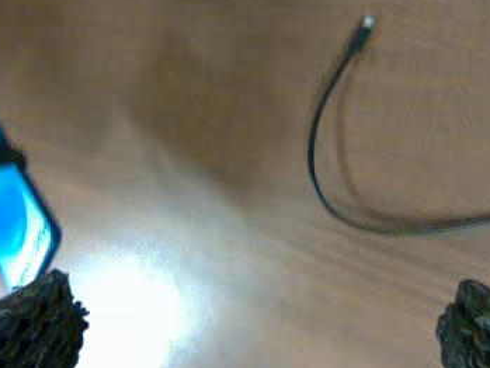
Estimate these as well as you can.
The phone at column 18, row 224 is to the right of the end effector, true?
No.
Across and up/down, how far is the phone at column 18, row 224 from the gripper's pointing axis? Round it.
It's 18 cm left and 13 cm down in the gripper's frame.
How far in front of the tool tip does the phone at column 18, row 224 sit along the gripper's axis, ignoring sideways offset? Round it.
Around 20 cm forward.
